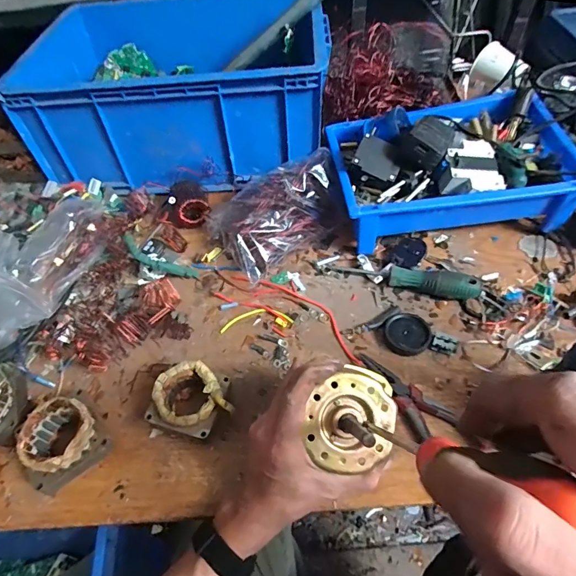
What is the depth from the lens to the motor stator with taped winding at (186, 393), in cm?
44.0
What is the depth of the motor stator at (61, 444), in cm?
42.7
